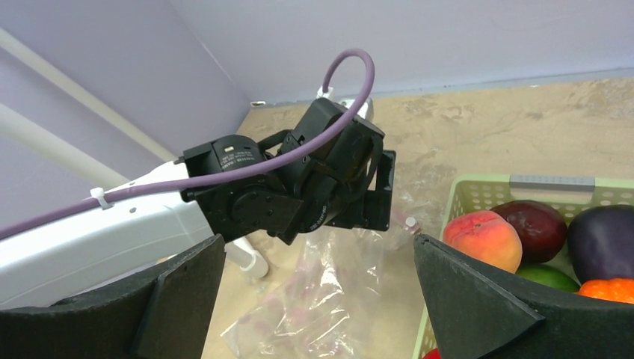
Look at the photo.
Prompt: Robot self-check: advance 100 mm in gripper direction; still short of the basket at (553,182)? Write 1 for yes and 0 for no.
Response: 1

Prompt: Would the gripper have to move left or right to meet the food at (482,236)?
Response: With respect to the fingers, the food at (482,236) is located on the right.

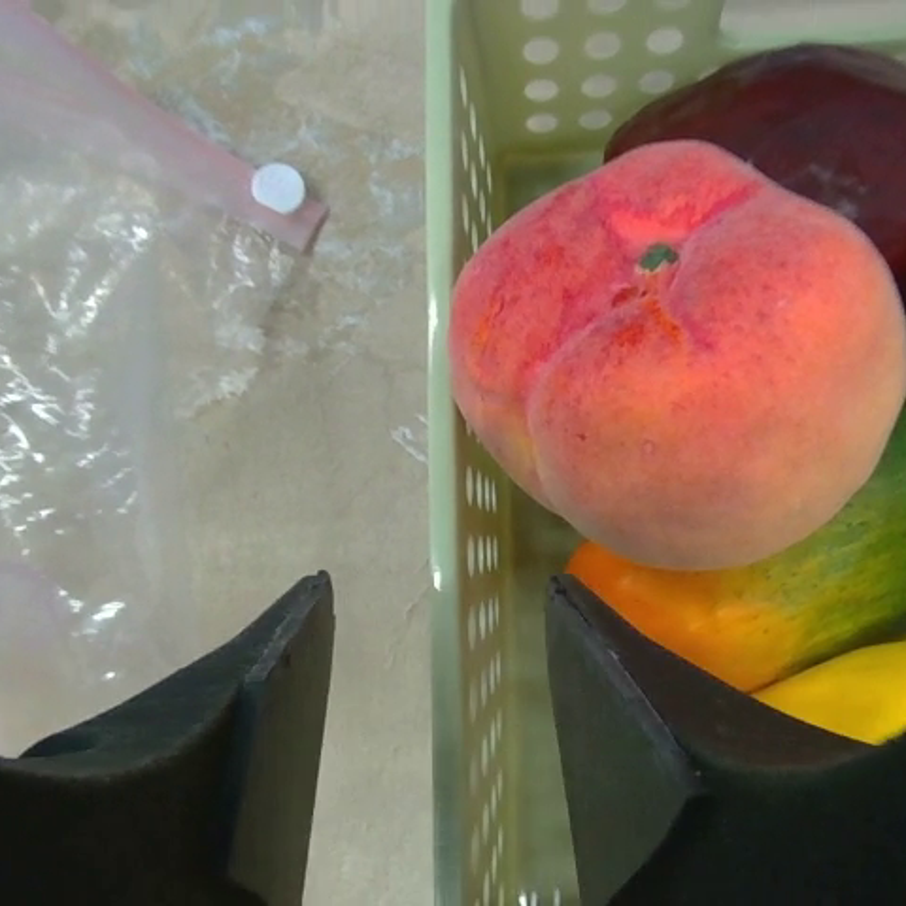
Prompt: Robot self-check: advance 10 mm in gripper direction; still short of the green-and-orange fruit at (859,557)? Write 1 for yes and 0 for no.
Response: 1

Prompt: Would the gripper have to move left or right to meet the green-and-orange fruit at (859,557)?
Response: With respect to the fingers, the green-and-orange fruit at (859,557) is located on the right.

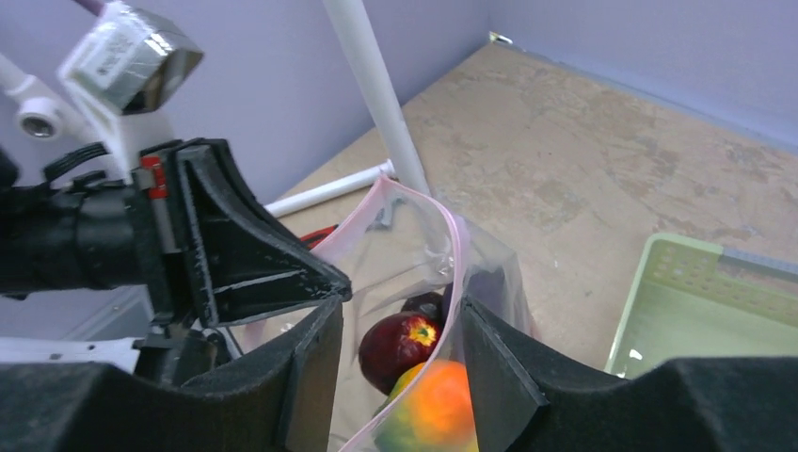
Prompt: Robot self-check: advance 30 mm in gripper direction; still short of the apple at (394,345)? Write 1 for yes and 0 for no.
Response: 1

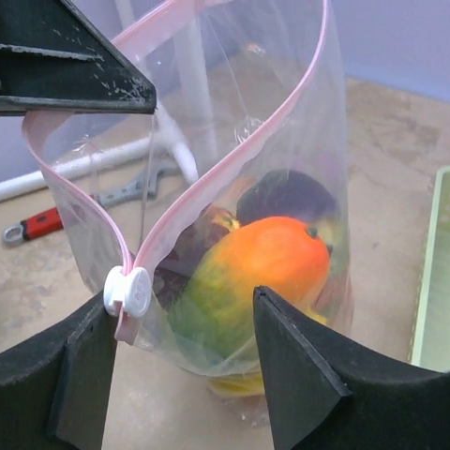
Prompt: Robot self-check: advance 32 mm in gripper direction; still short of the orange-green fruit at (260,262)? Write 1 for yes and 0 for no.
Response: 1

